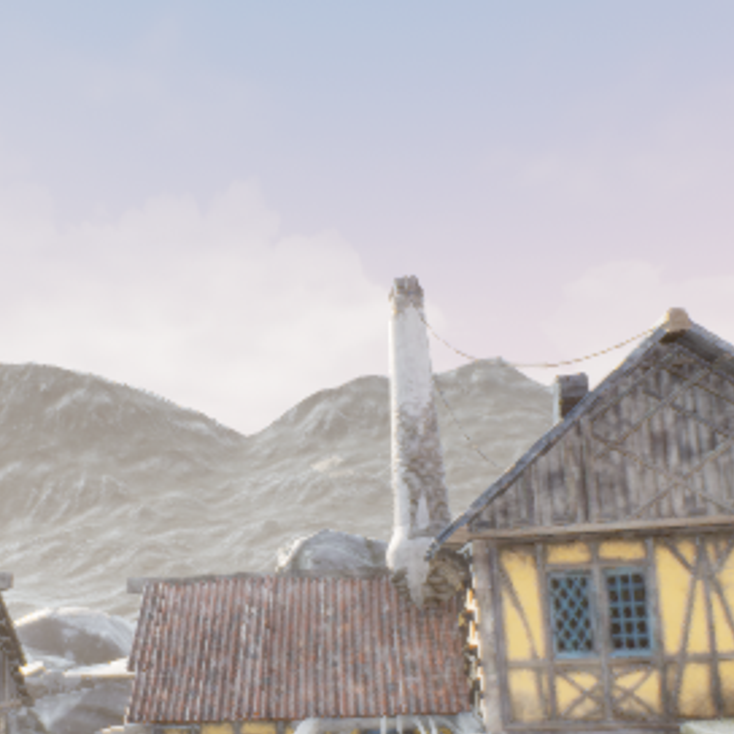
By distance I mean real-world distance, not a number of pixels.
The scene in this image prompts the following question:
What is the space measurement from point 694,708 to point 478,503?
14.3 feet

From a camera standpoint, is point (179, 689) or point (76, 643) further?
point (76, 643)

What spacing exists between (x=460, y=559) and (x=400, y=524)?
470cm

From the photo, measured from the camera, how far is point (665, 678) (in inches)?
513

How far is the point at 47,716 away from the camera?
27.0 m

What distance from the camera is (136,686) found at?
16.1m

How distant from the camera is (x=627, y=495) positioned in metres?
13.6

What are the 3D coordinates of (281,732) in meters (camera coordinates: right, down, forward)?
(-1.63, 7.16, 15.68)

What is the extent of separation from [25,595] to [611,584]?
68.2m

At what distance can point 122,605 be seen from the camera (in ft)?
207

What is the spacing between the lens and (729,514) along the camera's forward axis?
13472 millimetres

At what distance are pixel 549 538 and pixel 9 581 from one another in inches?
460

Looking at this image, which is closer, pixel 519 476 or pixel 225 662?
pixel 519 476

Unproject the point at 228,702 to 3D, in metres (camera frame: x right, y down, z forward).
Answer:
(-2.70, 6.63, 15.74)

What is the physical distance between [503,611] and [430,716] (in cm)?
322

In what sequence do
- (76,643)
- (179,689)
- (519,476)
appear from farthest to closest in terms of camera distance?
(76,643), (179,689), (519,476)

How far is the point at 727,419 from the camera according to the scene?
13.9 meters

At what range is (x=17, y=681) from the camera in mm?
19096

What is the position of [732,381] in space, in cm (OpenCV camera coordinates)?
(522, 46, 1398)

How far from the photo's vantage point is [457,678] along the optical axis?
1609 cm

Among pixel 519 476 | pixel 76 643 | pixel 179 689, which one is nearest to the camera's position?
pixel 519 476

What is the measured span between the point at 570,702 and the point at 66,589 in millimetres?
68527
